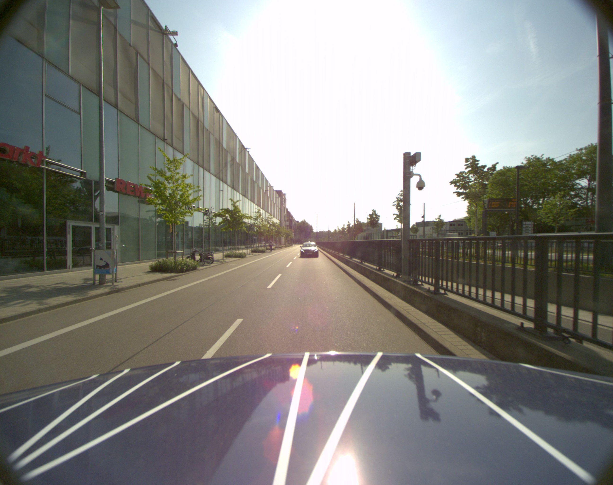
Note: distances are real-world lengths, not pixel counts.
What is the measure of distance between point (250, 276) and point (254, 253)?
681 inches

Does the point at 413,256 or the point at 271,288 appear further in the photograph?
the point at 271,288

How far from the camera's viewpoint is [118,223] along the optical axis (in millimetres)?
12570

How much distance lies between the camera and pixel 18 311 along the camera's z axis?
534 centimetres

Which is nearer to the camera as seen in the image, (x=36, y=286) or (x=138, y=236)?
(x=36, y=286)

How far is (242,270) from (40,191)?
10.9 meters

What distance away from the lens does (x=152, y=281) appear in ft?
30.4

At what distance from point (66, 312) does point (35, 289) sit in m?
3.46

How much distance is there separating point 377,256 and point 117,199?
48.1 feet

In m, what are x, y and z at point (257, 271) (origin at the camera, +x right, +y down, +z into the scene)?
(-2.86, 1.53, 12.31)

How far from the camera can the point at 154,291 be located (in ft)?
25.9

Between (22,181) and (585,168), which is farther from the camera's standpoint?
(585,168)

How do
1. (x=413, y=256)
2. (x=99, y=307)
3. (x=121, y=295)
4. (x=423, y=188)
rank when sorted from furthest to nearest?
(x=121, y=295)
(x=99, y=307)
(x=423, y=188)
(x=413, y=256)

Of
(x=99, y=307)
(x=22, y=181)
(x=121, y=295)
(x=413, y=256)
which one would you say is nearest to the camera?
(x=413, y=256)

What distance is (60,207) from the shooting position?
39.5 feet

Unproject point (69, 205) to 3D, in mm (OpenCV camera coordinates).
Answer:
(-13432, -2191, 12152)

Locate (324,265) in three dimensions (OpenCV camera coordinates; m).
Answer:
(1.10, 1.39, 14.50)

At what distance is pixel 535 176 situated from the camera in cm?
4151

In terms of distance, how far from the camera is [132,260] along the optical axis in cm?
1386

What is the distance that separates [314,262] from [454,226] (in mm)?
70650

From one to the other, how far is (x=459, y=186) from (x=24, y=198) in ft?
77.2

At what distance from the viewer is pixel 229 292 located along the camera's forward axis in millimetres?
7416

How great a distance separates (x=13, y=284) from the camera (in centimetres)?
790
